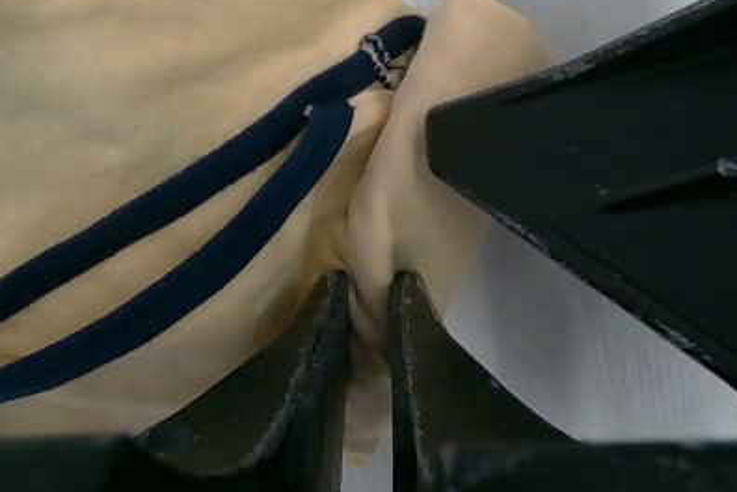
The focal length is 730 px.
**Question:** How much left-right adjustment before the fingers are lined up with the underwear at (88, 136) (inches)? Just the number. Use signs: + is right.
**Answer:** -2.1

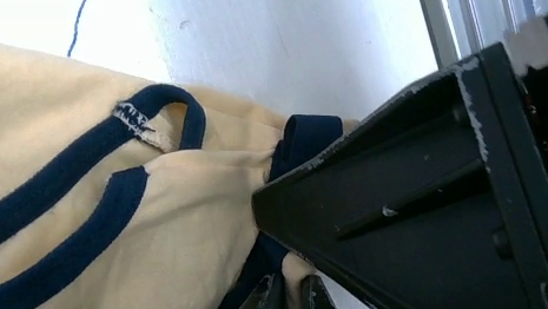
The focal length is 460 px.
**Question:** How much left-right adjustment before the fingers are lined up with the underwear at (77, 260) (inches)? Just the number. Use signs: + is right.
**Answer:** -2.1

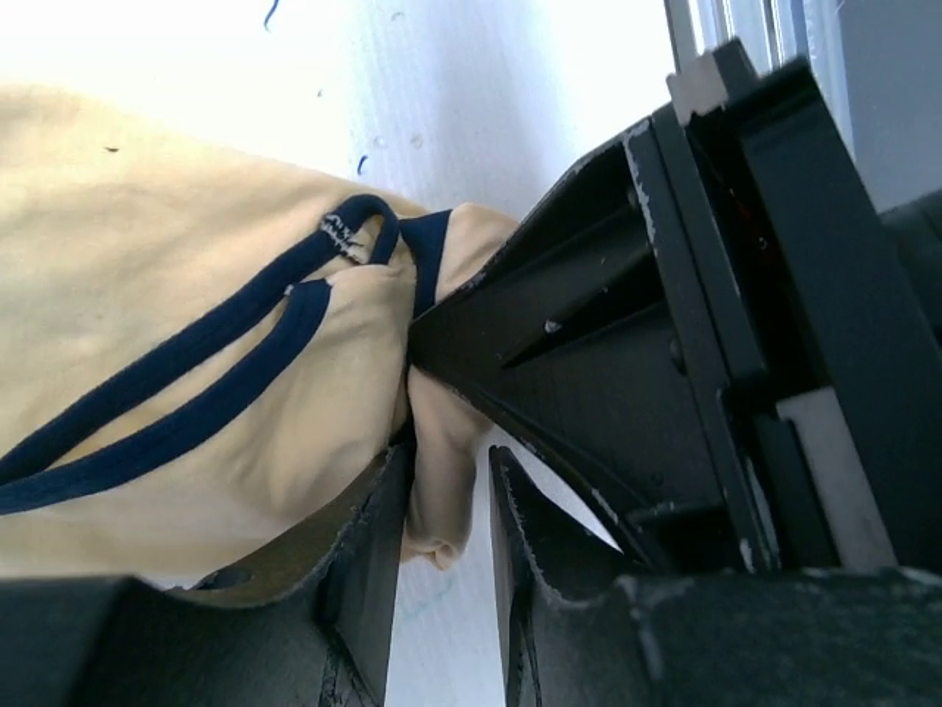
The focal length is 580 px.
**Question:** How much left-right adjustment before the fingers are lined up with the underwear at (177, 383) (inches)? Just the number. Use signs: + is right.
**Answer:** -2.3

